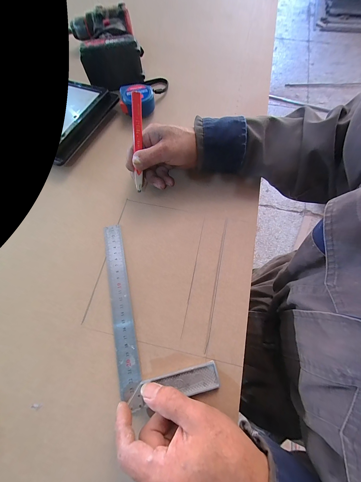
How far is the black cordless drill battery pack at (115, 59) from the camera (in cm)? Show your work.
Opposite edges: (81, 62), (141, 62)
Real size parallel to the image plane ≈ 12.5 cm
Size in pixels = 141 − 81 = 60 px
Focal length ≈ 190 px
Distance = focal length × real size ÷ size in pixels = 190 × 12.5 ÷ 60 = 39.6 cm
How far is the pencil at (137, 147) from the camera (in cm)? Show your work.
Opposite edges: (136, 91), (139, 192)
Real size parallel to the image plane ≈ 15.2 cm
Size in pixels = √((139 − 136)² + (192 − 91)²) = 101 px
Distance = focal length × real size ÷ size in pixels = 190 × 15.2 ÷ 101 = 28.6 cm
